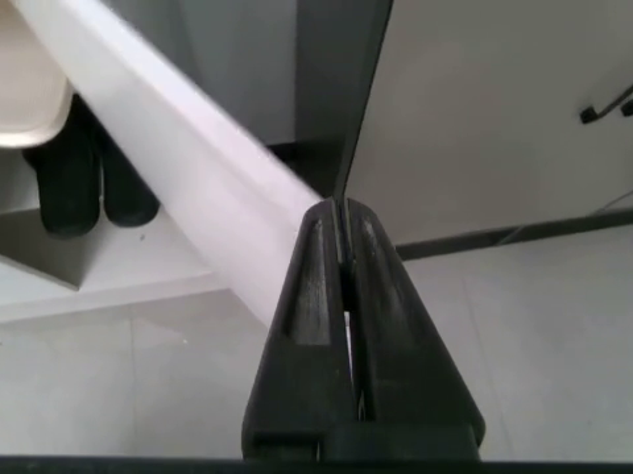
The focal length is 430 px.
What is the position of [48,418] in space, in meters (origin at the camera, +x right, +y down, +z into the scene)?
(-0.553, 0.374, 0.871)

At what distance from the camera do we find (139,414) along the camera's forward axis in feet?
2.913

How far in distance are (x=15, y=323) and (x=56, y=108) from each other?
73.2cm

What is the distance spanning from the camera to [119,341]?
0.904 m

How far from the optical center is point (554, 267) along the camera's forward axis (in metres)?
1.039

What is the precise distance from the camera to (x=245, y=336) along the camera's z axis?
3.025 ft

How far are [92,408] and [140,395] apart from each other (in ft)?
0.320

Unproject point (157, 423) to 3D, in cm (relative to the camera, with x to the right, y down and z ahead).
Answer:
(-33.4, 39.0, 89.3)

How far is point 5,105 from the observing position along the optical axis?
37.3 cm

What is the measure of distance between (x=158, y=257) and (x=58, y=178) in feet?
0.857

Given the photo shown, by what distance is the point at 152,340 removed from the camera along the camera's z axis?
2.982 ft

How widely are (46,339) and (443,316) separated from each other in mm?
862

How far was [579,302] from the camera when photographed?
102.4 centimetres

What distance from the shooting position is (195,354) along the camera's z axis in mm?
908

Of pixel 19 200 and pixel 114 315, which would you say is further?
pixel 114 315

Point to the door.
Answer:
(180, 145)

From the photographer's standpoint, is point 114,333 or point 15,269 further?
point 114,333
